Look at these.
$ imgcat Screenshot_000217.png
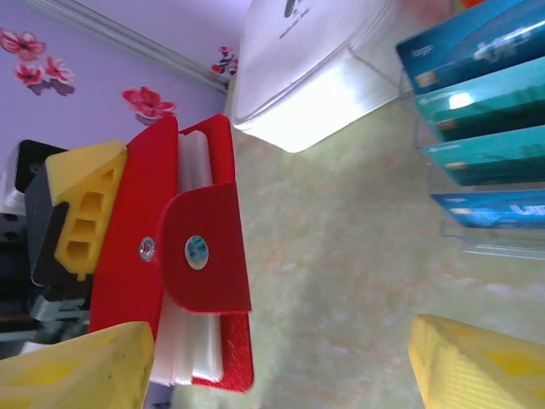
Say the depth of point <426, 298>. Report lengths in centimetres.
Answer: Point <426, 298> sits about 26 centimetres away.
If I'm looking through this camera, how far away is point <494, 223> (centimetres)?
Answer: About 22 centimetres from the camera.
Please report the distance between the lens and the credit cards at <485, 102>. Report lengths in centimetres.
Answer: I'd estimate 18 centimetres.
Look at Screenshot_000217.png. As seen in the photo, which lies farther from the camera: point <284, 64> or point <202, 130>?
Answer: Point <284, 64> sits farther back.
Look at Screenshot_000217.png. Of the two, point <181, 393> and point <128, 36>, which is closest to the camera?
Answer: Point <181, 393> is closest.
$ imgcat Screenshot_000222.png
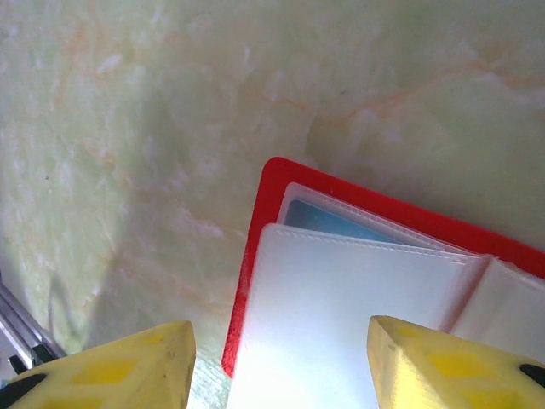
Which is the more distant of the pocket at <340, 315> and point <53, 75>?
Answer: That would be point <53, 75>.
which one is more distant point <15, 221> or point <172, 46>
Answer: Probably point <15, 221>.
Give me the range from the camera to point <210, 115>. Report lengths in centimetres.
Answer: Close to 15 centimetres.
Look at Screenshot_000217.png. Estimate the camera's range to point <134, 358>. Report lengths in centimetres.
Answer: It's 8 centimetres away.
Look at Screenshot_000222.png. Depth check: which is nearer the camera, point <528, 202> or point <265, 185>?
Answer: Point <528, 202> is closer.
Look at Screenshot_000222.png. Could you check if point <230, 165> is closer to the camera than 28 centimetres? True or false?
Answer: True.
